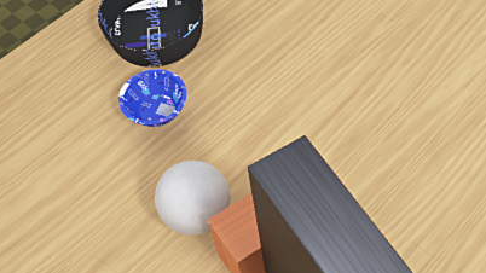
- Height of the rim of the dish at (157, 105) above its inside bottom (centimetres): 2.2 cm
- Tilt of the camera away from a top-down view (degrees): 34 degrees
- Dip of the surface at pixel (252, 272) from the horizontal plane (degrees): 90 degrees
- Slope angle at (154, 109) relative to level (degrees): 0 degrees
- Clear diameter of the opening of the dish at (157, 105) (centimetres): 6.0 cm
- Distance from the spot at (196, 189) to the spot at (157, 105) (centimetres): 15.8 cm
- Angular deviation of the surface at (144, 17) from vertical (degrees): 90 degrees
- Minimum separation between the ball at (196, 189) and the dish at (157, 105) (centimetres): 6.4 cm
